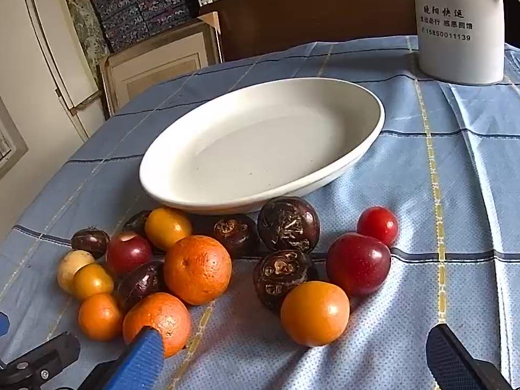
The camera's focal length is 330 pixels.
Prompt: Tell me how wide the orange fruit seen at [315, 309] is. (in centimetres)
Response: Around 3.6 centimeters.

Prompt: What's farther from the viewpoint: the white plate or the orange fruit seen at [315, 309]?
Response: The white plate.

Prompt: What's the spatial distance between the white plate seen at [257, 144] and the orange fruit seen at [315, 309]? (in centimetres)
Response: Around 23.6 centimeters.

